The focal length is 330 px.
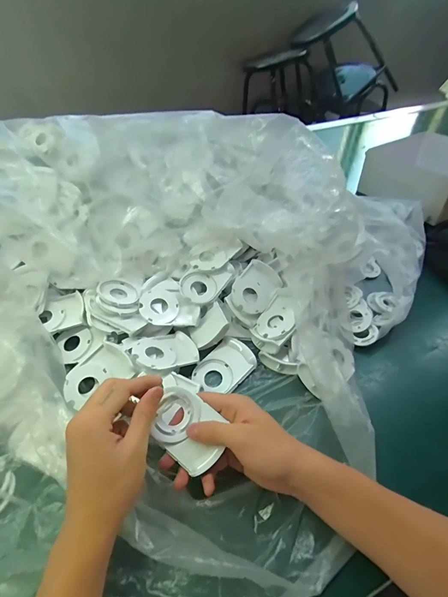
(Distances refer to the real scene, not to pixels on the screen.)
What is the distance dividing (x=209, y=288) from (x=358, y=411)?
0.240m

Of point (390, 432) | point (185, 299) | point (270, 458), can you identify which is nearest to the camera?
point (270, 458)

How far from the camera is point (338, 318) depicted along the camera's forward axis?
0.467m

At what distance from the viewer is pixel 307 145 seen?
43.4cm

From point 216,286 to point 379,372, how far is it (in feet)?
0.805

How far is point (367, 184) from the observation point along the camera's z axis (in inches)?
29.78

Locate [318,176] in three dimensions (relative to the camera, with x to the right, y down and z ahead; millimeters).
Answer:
(120, -155, 416)

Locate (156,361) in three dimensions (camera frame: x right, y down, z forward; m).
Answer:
(-0.081, 0.075, 0.392)

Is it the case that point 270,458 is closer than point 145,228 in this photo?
Yes

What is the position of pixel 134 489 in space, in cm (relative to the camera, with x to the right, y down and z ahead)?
(-7.1, 15.1, 26.0)

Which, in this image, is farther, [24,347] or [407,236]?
[407,236]

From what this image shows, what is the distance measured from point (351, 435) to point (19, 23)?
2138mm

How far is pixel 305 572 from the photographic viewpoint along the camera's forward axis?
284 mm

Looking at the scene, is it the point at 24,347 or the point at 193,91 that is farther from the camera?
the point at 193,91

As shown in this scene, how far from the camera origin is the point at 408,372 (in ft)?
1.434

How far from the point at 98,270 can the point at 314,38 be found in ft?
5.556

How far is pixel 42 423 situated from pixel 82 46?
6.538 feet

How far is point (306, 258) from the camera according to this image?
432 millimetres

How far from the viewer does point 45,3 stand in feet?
4.923

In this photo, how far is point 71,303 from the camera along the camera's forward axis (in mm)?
456

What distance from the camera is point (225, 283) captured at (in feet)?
1.535

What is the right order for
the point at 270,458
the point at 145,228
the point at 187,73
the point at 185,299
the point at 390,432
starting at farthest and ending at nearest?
the point at 187,73 → the point at 145,228 → the point at 185,299 → the point at 390,432 → the point at 270,458

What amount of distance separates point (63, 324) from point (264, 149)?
0.376 meters
